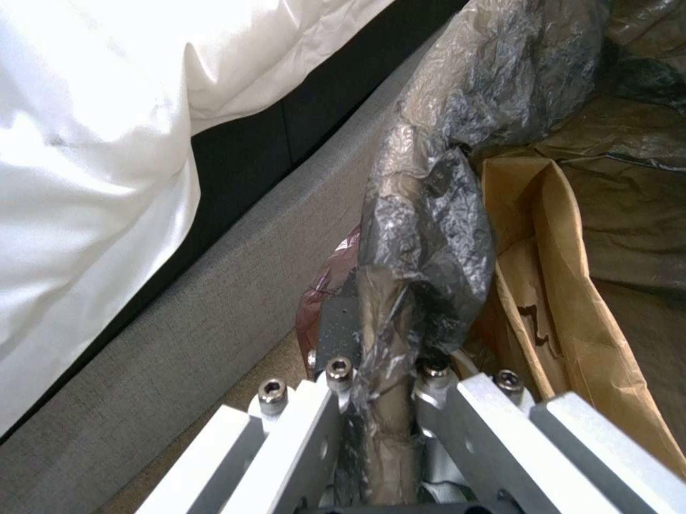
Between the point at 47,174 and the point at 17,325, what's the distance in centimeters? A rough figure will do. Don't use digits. Nine centimetres.
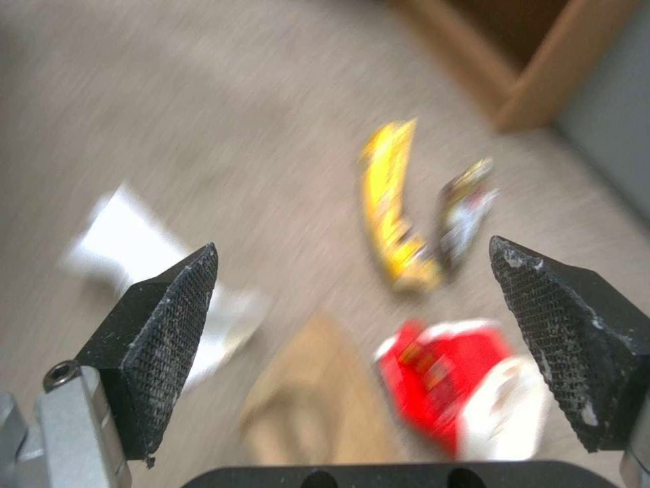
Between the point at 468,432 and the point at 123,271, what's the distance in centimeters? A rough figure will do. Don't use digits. Twenty-nine centimetres.
